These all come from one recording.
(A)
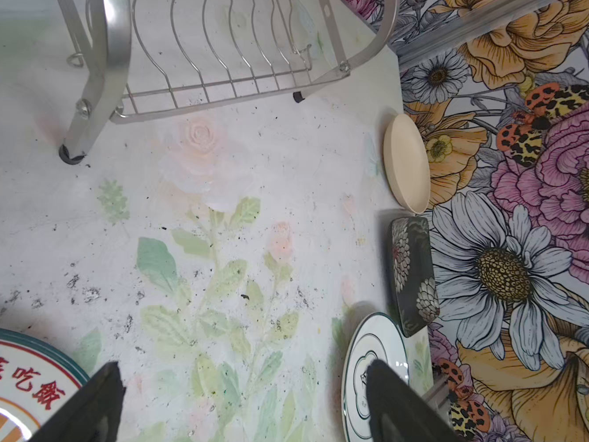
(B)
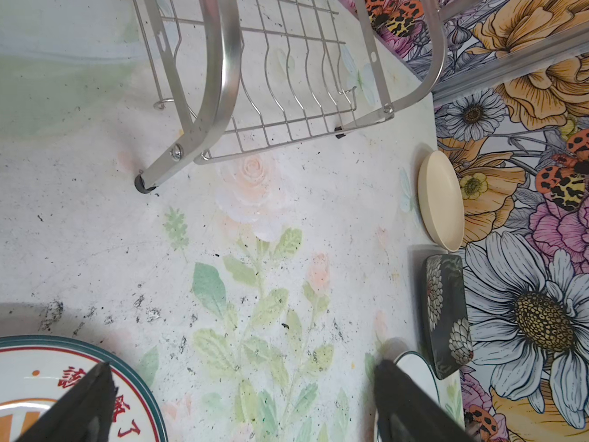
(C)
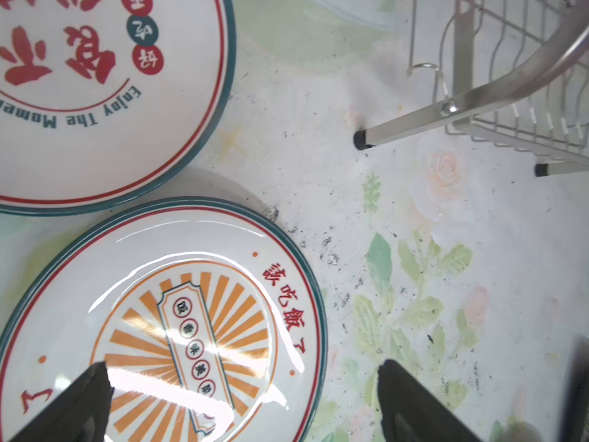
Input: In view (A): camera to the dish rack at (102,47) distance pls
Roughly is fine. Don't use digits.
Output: eleven centimetres
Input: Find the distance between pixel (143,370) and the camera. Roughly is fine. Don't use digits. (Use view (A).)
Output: twenty-three centimetres
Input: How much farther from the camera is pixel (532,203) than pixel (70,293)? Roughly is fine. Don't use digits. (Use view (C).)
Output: thirty centimetres
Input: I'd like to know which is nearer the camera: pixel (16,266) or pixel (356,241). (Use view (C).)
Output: pixel (16,266)
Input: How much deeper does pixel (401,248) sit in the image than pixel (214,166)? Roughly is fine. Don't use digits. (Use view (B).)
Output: twenty-eight centimetres
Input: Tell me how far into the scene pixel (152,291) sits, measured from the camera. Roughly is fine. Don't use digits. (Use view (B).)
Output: twenty-three centimetres
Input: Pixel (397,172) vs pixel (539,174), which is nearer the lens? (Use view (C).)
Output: pixel (397,172)
